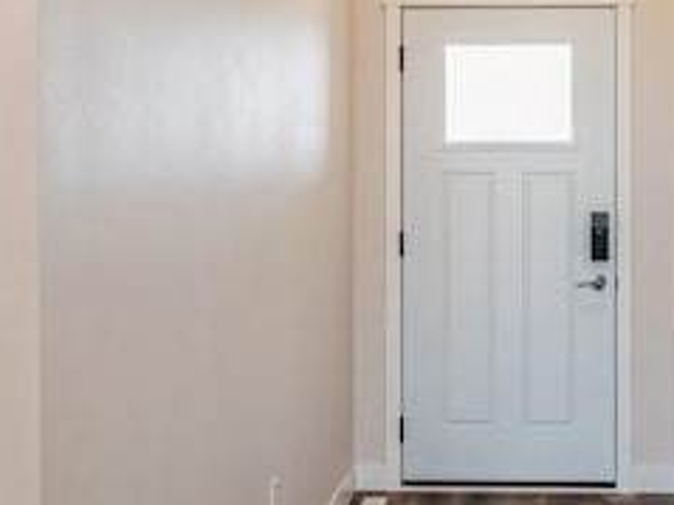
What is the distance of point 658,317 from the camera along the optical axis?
12.8ft

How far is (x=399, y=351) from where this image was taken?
4145 millimetres

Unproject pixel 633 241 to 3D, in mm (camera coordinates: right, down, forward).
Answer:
(1293, -45, 3875)

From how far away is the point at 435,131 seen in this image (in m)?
4.03

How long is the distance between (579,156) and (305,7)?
1.40m

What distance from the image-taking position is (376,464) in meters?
4.18

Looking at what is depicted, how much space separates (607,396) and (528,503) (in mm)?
568

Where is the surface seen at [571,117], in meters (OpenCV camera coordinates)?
(1.03, -0.59, 3.90)

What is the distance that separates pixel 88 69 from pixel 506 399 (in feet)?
9.17

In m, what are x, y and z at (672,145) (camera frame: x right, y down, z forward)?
(1.46, -0.46, 3.81)

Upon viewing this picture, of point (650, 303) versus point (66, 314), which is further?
point (650, 303)

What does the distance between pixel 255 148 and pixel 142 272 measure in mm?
811

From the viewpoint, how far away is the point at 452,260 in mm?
4065

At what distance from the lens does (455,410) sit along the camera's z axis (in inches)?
162

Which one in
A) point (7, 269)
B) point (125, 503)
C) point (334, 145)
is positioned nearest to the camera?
point (7, 269)

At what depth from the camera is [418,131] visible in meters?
4.05

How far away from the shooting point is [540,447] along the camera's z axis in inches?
159

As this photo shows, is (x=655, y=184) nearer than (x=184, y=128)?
No

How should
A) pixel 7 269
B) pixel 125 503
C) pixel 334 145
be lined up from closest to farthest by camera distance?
1. pixel 7 269
2. pixel 125 503
3. pixel 334 145

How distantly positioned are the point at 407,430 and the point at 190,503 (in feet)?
6.58

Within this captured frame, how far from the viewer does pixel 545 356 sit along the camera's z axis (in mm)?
4009

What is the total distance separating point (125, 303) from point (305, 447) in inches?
61.8

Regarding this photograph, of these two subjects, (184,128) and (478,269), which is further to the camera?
(478,269)
